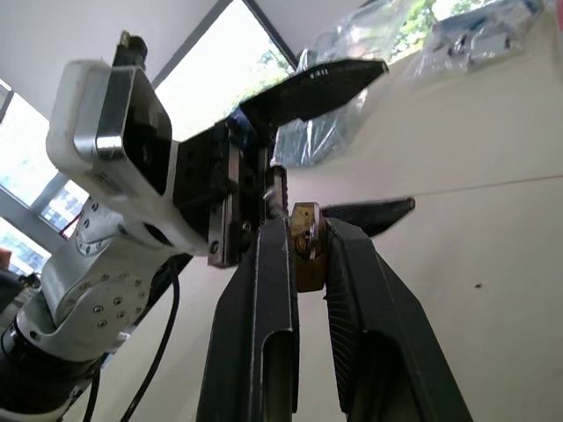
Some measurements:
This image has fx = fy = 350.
Locate a brass padlock and estimate the distance from the camera (cm).

[306, 248], 9.3 cm

What's the camera's distance to point [208, 167]?

14.8 cm

Checking: how far is point [246, 192] from point [208, 219]?

2.1 cm

